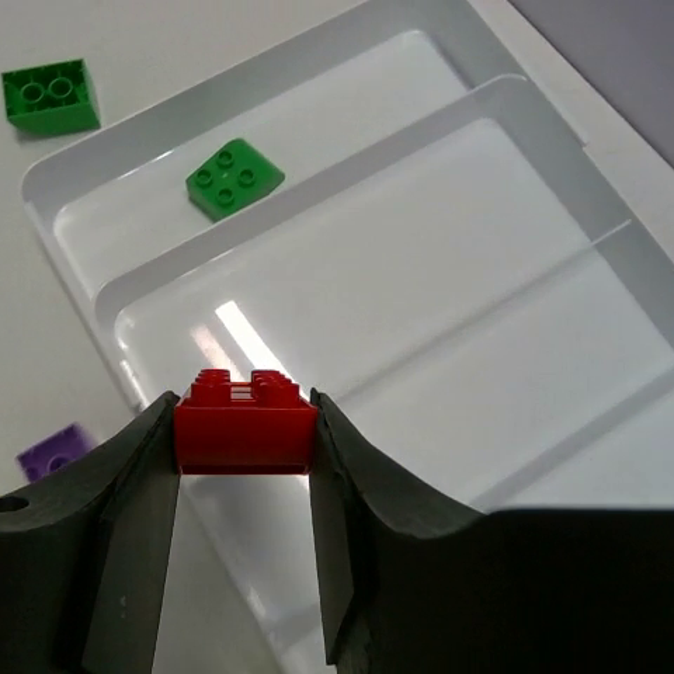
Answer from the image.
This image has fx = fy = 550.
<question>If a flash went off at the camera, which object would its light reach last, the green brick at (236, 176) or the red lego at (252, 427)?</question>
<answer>the green brick</answer>
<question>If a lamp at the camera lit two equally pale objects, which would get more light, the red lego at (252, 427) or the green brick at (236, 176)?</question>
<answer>the red lego</answer>
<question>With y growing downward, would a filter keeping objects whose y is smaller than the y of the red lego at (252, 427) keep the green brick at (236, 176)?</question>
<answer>yes</answer>
